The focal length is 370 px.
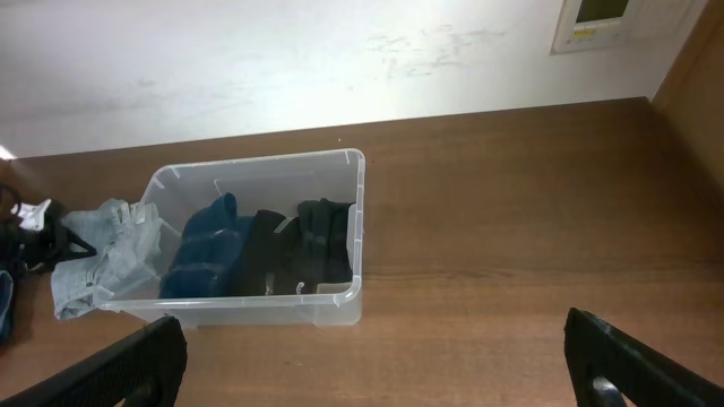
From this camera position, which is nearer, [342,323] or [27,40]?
[342,323]

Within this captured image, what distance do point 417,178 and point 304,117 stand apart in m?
0.322

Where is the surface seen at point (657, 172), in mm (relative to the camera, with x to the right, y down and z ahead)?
(558, -56, 678)

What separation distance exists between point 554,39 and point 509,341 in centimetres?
57.7

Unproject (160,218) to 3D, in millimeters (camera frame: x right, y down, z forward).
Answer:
(-354, 29, 652)

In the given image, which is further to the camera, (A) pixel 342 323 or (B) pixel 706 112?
(B) pixel 706 112

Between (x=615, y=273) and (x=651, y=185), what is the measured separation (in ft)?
0.694

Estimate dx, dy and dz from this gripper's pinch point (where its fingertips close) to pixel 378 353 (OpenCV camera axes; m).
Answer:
(0.030, 0.189, 0.449)

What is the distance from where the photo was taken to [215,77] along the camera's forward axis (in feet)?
2.637

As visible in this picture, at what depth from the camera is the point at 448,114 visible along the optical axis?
2.832 feet

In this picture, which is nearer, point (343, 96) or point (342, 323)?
point (342, 323)

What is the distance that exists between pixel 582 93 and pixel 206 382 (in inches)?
36.53

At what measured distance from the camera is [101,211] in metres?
0.747

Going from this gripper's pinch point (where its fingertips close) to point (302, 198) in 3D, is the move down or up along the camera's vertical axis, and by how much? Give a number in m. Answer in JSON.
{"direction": "up", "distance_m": 0.042}

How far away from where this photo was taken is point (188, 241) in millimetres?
651

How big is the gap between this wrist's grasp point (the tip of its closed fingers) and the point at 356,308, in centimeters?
45.1

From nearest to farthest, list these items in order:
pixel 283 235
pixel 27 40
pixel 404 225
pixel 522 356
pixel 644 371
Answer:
pixel 644 371 → pixel 522 356 → pixel 283 235 → pixel 404 225 → pixel 27 40

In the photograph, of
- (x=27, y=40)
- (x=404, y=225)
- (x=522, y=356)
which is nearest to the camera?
(x=522, y=356)

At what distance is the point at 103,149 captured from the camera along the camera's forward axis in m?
0.980

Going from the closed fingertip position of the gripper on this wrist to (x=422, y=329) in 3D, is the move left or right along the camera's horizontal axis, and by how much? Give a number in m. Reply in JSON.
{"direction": "right", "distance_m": 0.097}

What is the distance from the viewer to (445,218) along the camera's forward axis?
67.8 centimetres

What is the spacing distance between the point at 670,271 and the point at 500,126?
1.351 ft

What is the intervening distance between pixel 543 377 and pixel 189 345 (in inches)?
21.11

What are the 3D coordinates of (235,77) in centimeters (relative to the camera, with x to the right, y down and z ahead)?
(-26.9, -27.4, 80.2)

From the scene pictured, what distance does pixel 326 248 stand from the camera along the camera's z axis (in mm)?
611

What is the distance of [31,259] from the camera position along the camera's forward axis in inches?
24.36

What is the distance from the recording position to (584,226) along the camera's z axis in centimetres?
62.8
